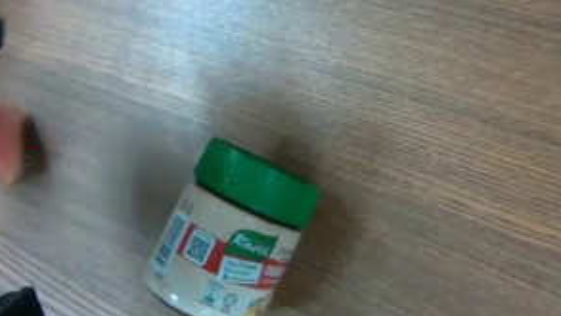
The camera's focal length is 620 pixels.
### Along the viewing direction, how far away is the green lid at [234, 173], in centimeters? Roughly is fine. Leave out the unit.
30

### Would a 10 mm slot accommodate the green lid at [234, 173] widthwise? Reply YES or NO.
NO

